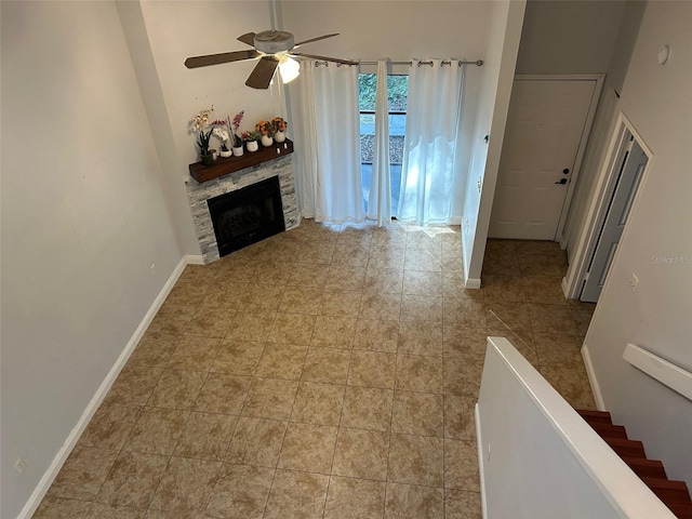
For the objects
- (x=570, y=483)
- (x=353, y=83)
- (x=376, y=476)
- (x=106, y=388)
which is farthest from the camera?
(x=353, y=83)

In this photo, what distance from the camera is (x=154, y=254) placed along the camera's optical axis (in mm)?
5117

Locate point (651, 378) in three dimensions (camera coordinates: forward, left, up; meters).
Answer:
(3.11, -1.93, -0.76)

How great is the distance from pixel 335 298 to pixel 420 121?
2.27 meters

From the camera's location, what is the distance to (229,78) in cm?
509

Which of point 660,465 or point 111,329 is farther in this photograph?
point 111,329

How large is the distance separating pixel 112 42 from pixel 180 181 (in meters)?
1.43

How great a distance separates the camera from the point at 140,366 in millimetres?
4578

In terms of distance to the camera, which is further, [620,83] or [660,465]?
[620,83]

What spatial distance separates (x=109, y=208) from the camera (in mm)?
4316

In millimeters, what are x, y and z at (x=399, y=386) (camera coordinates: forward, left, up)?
(4297, -469, -1113)

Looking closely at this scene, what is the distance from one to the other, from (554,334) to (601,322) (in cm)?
69

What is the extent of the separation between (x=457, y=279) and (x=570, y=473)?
3822mm

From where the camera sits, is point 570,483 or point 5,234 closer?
point 570,483

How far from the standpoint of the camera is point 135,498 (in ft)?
11.6

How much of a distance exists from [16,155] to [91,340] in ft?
5.34

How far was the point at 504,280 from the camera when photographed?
5449 mm

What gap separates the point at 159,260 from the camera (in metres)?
5.23

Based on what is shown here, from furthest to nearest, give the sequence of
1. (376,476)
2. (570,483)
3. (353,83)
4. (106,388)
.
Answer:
(353,83), (106,388), (376,476), (570,483)

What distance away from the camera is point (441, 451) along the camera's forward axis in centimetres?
377

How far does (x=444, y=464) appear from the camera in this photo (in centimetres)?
368

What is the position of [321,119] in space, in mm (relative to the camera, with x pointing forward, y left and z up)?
(5797, 288, 1655)

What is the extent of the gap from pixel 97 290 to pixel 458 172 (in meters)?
4.21
